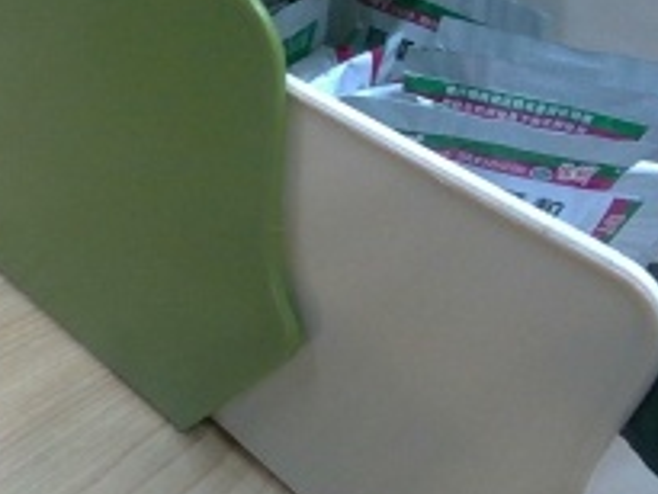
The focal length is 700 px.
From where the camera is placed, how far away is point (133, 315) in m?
0.17

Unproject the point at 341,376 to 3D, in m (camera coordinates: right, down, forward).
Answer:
(0.002, 0.023, 0.126)

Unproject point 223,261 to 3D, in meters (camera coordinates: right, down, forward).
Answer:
(-0.021, 0.003, 0.133)

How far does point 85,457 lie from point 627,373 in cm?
14.1

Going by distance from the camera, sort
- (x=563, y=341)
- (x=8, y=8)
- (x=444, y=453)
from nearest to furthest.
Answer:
(x=563, y=341) < (x=444, y=453) < (x=8, y=8)

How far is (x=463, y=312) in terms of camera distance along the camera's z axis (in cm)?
9.6

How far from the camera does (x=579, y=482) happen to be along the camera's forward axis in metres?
0.10

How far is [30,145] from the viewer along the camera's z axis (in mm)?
159

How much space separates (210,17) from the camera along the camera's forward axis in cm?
10.4

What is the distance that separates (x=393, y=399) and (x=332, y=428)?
30mm

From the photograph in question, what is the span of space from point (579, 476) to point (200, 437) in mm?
115

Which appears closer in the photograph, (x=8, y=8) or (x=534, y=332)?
(x=534, y=332)

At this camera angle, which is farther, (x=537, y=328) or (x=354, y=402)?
(x=354, y=402)

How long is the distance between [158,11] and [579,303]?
7.6cm

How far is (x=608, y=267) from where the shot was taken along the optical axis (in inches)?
3.15

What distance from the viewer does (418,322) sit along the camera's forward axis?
10.2 centimetres

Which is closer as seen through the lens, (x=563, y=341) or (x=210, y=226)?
(x=563, y=341)

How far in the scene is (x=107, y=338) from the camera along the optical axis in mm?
186

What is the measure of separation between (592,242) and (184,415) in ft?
0.42

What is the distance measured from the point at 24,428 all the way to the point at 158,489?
0.136 ft

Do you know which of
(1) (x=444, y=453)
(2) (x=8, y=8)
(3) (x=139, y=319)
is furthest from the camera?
(3) (x=139, y=319)

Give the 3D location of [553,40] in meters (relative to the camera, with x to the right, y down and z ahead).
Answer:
(0.062, -0.058, 0.209)

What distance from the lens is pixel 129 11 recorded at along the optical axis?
11.4 centimetres
